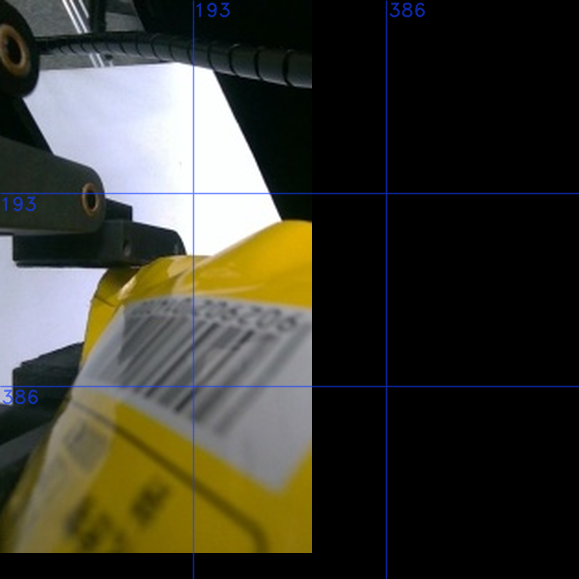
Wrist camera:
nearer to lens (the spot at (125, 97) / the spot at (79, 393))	The spot at (79, 393).
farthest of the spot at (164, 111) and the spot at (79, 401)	The spot at (164, 111).
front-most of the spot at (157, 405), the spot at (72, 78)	The spot at (157, 405).
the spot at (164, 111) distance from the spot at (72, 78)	8.3 cm.
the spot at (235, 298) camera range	7.0 cm.
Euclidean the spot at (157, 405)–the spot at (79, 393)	2.0 cm.
